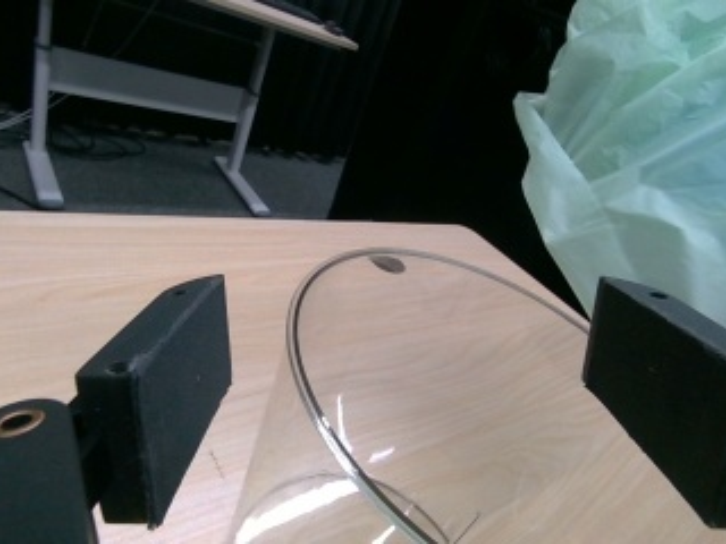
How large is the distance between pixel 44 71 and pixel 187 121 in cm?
88.3

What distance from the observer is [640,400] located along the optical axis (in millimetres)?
85

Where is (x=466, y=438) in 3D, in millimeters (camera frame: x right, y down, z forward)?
(52, 84, 246)

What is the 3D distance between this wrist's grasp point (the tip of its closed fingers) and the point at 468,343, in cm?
14.2

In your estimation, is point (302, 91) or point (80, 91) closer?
point (80, 91)

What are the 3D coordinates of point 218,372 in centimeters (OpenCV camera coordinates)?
(-2.8, 2.0, 9.5)

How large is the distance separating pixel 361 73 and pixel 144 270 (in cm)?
261.3

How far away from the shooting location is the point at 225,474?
281mm

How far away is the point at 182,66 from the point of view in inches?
88.12

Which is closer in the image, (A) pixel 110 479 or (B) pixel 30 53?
(A) pixel 110 479

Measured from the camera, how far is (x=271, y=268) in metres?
0.48

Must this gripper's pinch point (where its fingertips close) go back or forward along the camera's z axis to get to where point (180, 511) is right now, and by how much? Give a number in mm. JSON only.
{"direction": "forward", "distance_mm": 141}

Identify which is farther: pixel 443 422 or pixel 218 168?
pixel 218 168

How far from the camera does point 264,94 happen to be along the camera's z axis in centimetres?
257.1

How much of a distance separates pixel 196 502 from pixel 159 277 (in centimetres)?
20.1

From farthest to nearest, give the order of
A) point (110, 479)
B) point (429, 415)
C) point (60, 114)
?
point (60, 114) → point (429, 415) → point (110, 479)

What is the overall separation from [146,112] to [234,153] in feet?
1.69

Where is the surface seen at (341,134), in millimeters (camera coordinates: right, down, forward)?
(-130, -825, 2963)

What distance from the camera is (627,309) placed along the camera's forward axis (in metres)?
0.09

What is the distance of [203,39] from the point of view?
7.245ft

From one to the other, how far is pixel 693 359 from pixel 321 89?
284.1 centimetres

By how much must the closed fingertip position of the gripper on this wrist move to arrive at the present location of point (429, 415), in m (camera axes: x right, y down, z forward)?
(0.024, 0.065, 0.135)

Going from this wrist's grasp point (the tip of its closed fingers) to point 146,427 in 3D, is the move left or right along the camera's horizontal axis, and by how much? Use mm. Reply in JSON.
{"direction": "left", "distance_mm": 40}

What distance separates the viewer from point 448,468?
245mm

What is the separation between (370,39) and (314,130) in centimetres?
57.9

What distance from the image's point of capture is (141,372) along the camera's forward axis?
0.07m

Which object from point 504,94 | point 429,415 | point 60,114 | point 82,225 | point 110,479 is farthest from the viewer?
point 60,114
